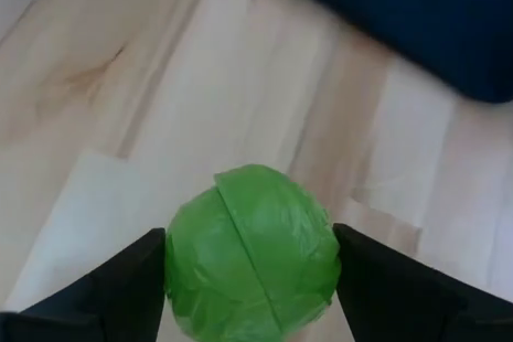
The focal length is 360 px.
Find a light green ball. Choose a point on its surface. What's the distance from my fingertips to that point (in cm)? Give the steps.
Where the fingertips would meet: at (247, 243), depth ≈ 11.0 cm
Light green ball: at (253, 260), depth ≈ 9.3 cm
Ahead = object depth - fingertip depth = 9.3 - 11.0 = -1.7 cm
Right of the fingertips ≈ 0.0 cm
Down from the fingertips ≈ 0.2 cm
Total distance = sqrt(ahead^2 + right^2 + down^2) = sqrt((-1.7)^2 + 0.0^2 + 0.2^2) = 1.7 cm
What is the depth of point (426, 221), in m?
0.184
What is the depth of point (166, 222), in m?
0.163
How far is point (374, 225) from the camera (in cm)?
17.9
